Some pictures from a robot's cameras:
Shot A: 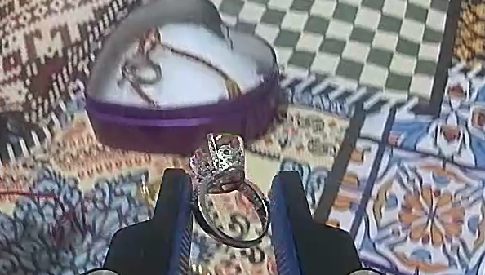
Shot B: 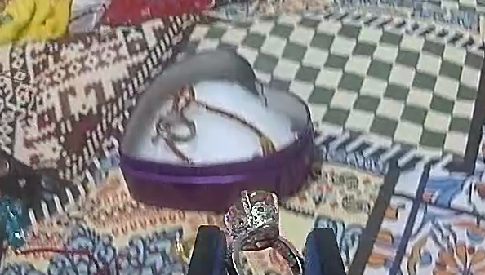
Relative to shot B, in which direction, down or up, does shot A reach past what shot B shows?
Down
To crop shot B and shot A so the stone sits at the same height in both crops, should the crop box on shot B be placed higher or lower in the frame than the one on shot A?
Lower
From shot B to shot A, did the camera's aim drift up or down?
Down
